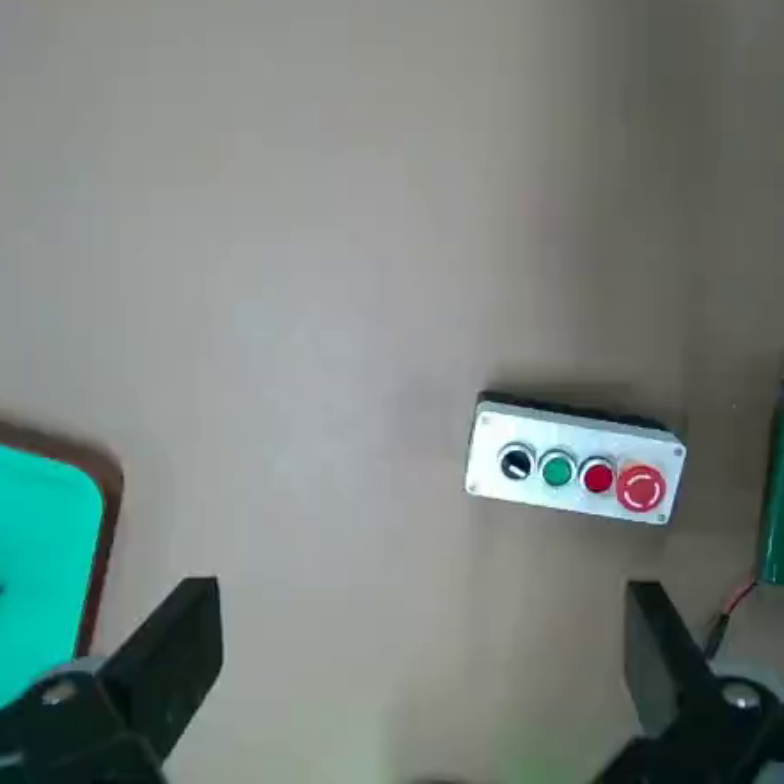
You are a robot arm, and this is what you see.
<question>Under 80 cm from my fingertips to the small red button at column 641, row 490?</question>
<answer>Yes</answer>
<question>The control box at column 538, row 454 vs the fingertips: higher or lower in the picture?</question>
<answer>In the picture, the control box at column 538, row 454 appears higher than the fingertips.</answer>
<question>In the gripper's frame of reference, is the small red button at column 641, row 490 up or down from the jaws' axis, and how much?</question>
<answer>The gripper should go 9.5 cm down.</answer>
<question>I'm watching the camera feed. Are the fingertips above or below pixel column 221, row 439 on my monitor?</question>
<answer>In the photo, the fingertips are below pixel column 221, row 439.</answer>
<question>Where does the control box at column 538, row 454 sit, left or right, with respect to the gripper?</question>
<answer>For the control box at column 538, row 454, it's right.</answer>
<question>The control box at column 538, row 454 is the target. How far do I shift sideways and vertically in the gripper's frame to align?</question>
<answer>Move 6.1 cm right and 6.9 cm down.</answer>
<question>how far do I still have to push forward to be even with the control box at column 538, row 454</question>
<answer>Approx. 39.3 cm.</answer>
